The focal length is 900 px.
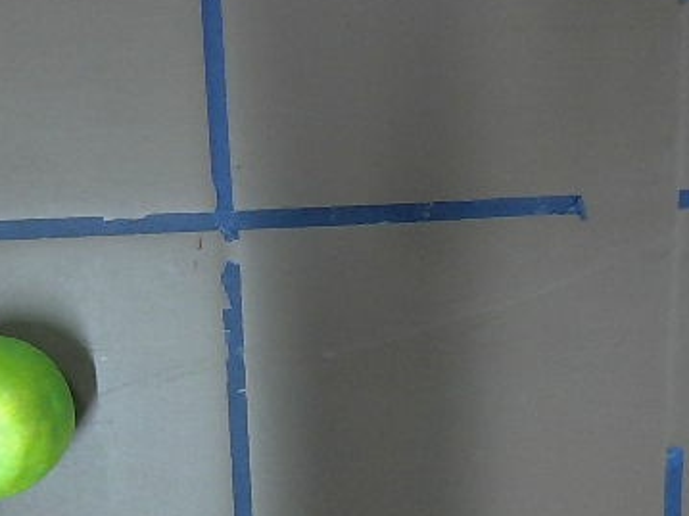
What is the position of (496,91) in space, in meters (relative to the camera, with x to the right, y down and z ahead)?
(0.076, -0.084, 0.462)

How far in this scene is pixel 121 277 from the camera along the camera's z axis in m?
0.462

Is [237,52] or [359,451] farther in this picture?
[359,451]

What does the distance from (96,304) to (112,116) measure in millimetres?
97

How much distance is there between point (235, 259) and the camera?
1.525 feet

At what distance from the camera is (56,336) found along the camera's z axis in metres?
0.464

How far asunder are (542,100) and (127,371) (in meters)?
0.257

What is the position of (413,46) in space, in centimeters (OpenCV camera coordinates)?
(3.4, -10.5, 45.5)

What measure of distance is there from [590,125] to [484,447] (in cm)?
18.0

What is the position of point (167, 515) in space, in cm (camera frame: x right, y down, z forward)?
(-9.7, 14.2, 48.5)

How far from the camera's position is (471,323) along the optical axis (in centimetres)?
48.0

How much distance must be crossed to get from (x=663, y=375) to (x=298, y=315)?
20.2cm

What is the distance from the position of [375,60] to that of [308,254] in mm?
103

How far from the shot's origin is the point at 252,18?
0.446m

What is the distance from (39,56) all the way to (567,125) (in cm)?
26.6

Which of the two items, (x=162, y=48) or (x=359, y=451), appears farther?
(x=359, y=451)

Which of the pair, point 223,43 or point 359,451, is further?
point 359,451

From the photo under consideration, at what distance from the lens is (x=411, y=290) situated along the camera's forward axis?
1.559ft

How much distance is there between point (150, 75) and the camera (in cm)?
44.6

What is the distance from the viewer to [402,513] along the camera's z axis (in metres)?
0.494

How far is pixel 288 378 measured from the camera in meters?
0.478
